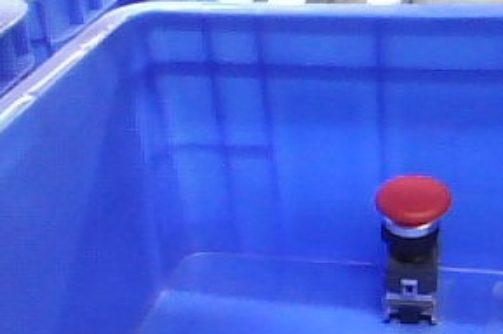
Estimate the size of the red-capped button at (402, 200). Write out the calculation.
Actual size ≈ 3.5 cm
Edges: (376, 200), (449, 200)
Size in the image = 449 − 376 = 73 px
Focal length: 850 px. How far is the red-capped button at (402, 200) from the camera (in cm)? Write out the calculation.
Depth = focal length × actual size ÷ size in the image = 850 × 3.5 ÷ 73 = 40.8 cm
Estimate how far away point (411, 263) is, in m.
0.426
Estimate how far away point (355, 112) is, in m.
0.434
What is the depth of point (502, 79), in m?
0.407
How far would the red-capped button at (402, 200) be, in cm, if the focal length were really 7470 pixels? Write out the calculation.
Depth = focal length × actual size ÷ size in the image = 7470 × 3.5 ÷ 73 = 358.2 cm
